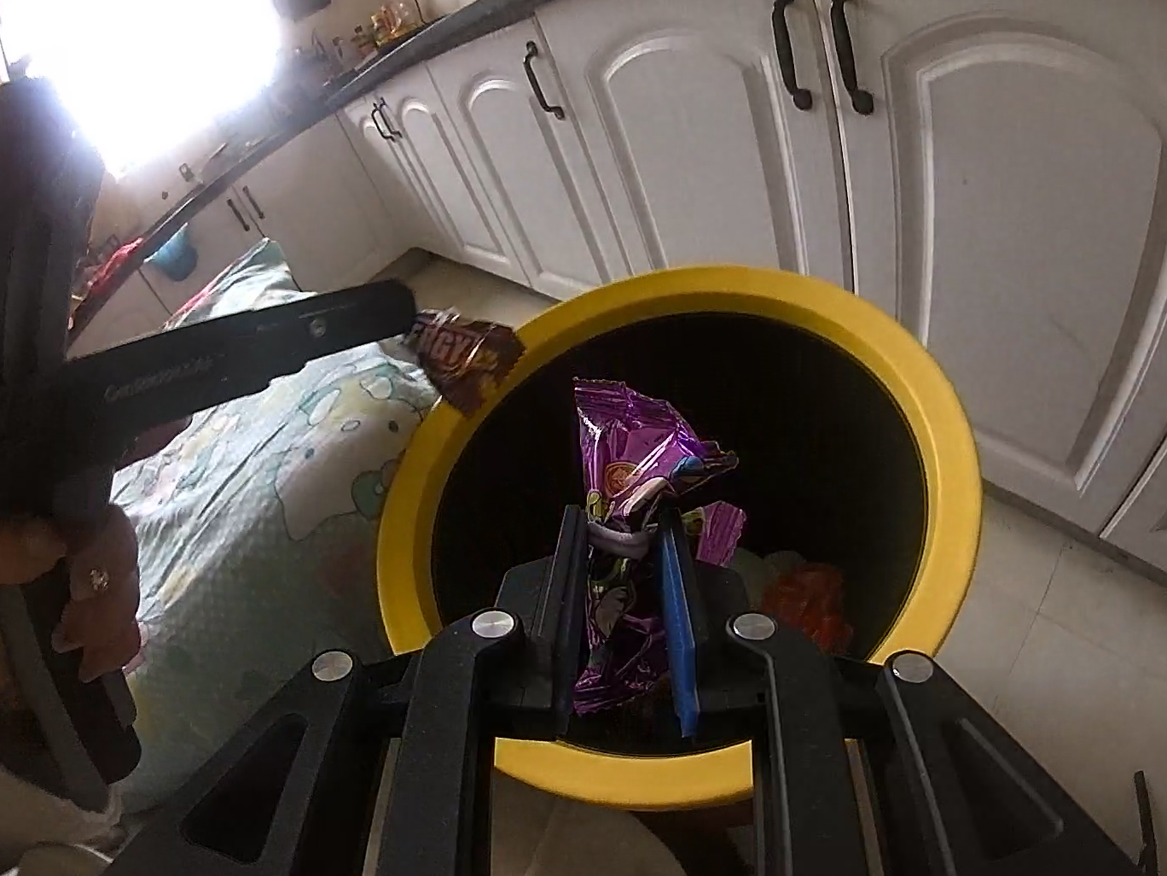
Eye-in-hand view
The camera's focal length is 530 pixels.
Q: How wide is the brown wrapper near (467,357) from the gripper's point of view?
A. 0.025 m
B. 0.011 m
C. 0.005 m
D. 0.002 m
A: A.
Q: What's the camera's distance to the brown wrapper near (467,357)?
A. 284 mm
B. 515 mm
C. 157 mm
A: C.
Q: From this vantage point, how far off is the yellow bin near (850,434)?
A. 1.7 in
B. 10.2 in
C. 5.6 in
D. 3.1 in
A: B.
